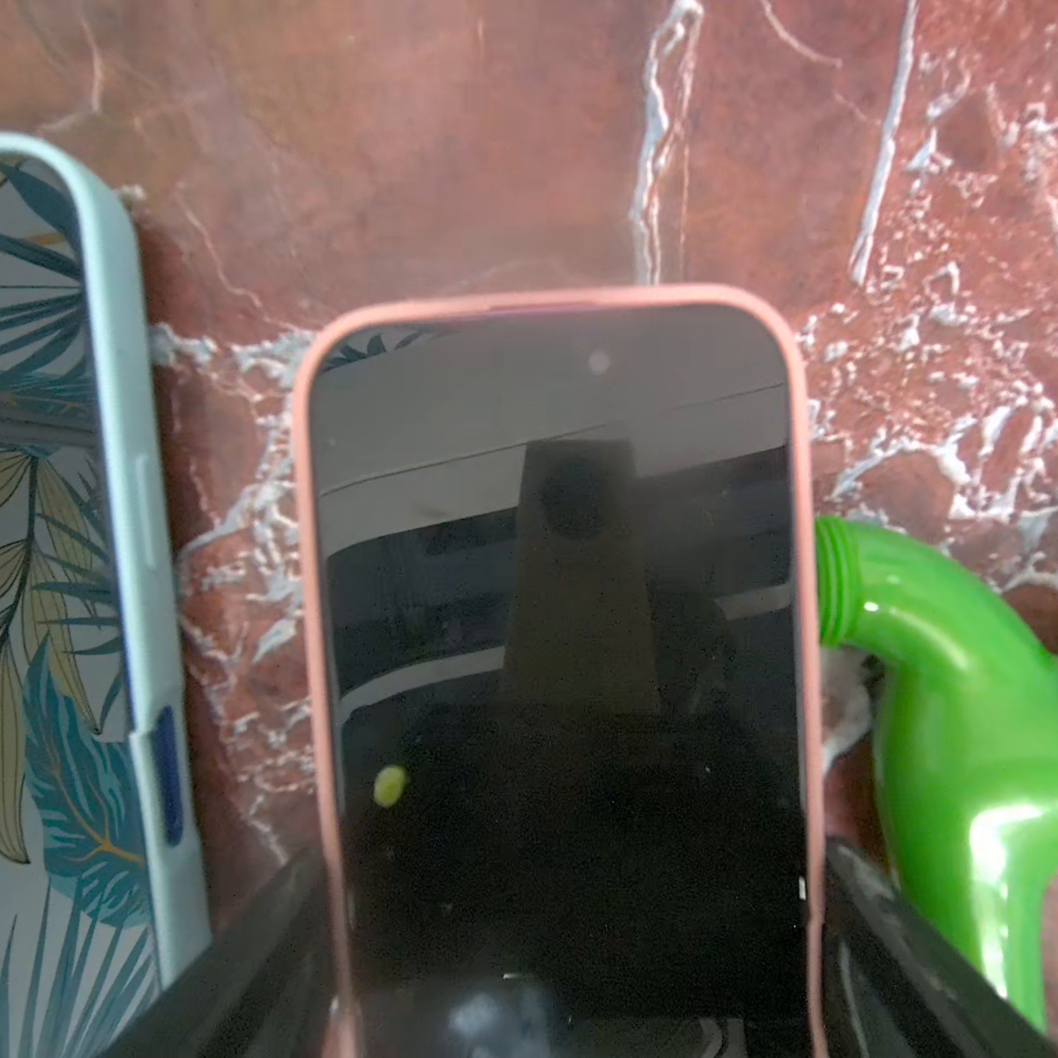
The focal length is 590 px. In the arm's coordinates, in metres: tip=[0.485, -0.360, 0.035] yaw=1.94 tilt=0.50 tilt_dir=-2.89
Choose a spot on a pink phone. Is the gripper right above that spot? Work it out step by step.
Pink phone: pixel (459, 548)
Where the gripper would land: (568, 825)
Offset right in the image ≈ -0.017 m
Offset up in the image ≈ 0.046 m
Image right, in the arm's axes = (cos(yaw), sin(yaw)) = (cos(1.94), sin(1.94)) = (-0.361, 0.933)
Image up, in the arm's axes = (-sin(yaw), cos(yaw)) = (-0.933, -0.361)
Move = offset right × image right + offset up × image up = -0.017 × (-0.361, 0.933) + 0.046 × (-0.933, -0.361) = (-0.037, -0.032) m
Goal = tip + move = (0.485, -0.360) + (-0.037, -0.032) = (0.448, -0.392) m
Distance to move = √((-0.037)² + (-0.032)²) = 0.049 m
Lined up (within 0.02 m)? 0.049 ≥ 0.02, so no
